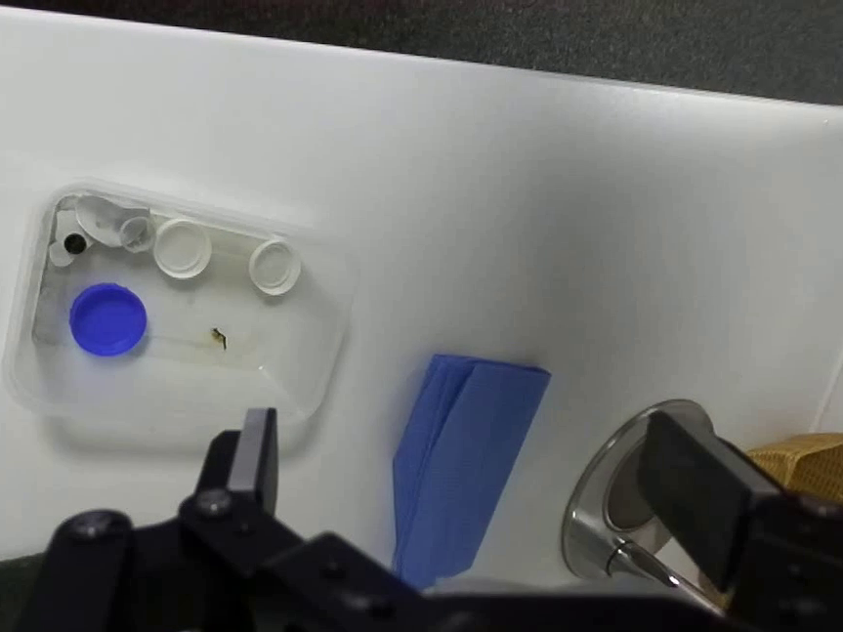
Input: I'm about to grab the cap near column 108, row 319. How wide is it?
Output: Best guess: 4.0 centimetres.
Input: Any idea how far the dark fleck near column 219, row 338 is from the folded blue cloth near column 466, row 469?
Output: ~22.8 centimetres
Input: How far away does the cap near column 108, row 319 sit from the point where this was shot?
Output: Around 38.3 centimetres.
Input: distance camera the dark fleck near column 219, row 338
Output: That's 42.4 centimetres.
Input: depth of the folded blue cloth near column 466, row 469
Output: Around 54.3 centimetres.
